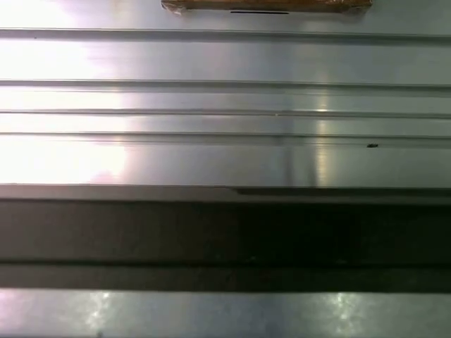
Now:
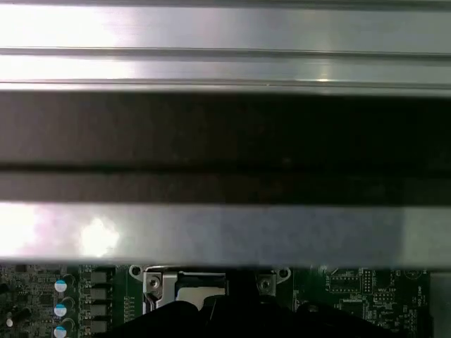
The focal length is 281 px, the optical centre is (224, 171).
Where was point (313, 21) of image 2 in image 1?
[317, 55]
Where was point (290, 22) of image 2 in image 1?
[294, 55]
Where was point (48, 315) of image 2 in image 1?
out of view
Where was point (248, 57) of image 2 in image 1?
[253, 90]
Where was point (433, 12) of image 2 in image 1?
[433, 47]
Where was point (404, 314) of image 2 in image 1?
out of view
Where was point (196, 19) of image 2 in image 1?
[201, 52]
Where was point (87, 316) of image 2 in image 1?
out of view
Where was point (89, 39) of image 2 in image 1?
[92, 72]
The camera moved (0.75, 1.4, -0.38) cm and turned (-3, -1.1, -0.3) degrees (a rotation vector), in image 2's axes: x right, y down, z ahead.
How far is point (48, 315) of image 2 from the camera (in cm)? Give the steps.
Same point in image 1: out of view, so can't triangulate
Depth by eye ≈ 17.8 cm
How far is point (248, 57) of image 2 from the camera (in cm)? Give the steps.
Same point in image 1: (253, 90)
Lens distortion: small
With the camera's turn undone = (253, 90) rotated by (3, 1.1, 0.3) degrees = (259, 74)
Shift in y = 74 − 57 = 17 px
Pixels from centre = 74 − 171 = -97 px
Depth = (focal length × move down − pixels from centre × move ahead) ÷ shift = (281 × 1.4 − (-97) × (-0.38)) ÷ 17 = (393.4 − 36.86) ÷ 17 = 356.54 ÷ 17 = 21.0 cm
